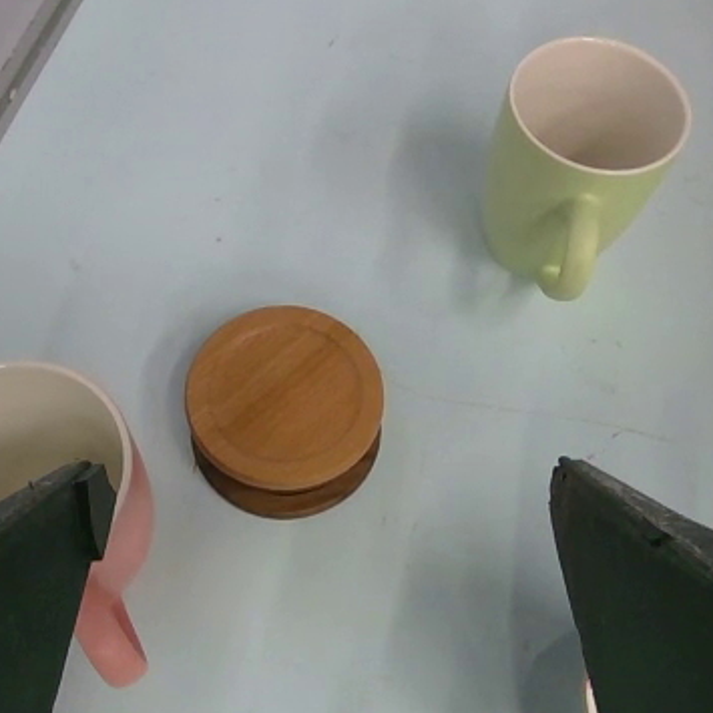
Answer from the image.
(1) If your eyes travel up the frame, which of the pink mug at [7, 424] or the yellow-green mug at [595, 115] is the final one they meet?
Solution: The yellow-green mug
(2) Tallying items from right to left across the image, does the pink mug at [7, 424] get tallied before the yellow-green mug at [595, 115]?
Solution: No
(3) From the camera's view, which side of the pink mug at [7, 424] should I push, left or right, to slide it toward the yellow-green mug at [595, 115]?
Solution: Left
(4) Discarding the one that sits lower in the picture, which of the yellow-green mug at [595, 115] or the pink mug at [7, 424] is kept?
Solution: The yellow-green mug
